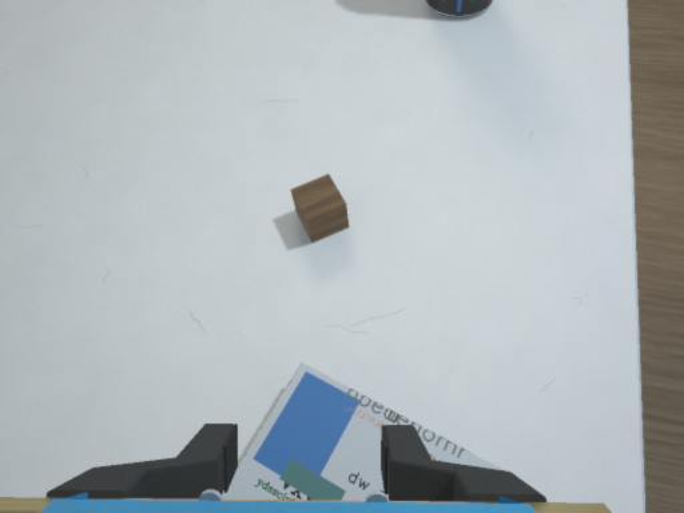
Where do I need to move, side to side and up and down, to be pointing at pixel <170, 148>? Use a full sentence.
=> The lateral and vertical move bringing the gripper in line with pixel <170, 148> is 11 centimetres to the left and 11 centimetres up.
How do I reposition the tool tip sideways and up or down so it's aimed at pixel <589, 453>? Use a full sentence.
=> The planar move that aligns the end effector with pixel <589, 453> is 12 centimetres to the right and 4 centimetres down.
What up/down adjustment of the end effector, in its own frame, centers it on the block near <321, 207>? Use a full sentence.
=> To bring the jaws onto the block near <321, 207> vertically in the wrist view, the gripper should travel 7 centimetres up.
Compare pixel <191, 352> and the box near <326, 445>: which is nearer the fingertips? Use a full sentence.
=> If you compare pixel <191, 352> and the box near <326, 445>, the one nearest the gripper jaws is the box near <326, 445>.
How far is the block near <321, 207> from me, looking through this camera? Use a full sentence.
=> The range from the camera to the block near <321, 207> is 30 centimetres.
